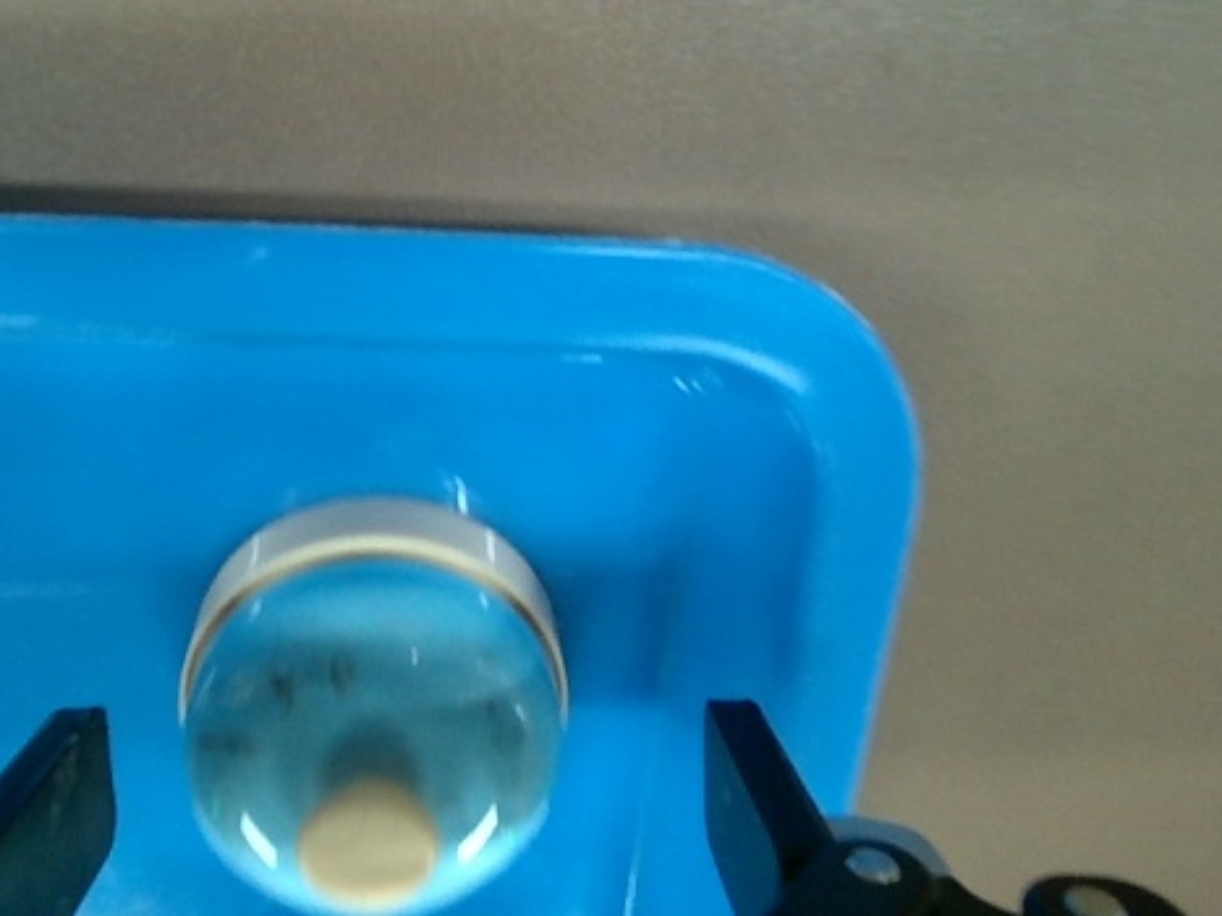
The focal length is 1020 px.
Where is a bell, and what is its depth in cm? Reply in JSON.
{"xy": [378, 705], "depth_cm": 14.2}
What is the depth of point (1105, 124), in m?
0.157
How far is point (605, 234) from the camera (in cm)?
15.8
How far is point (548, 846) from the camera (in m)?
0.191
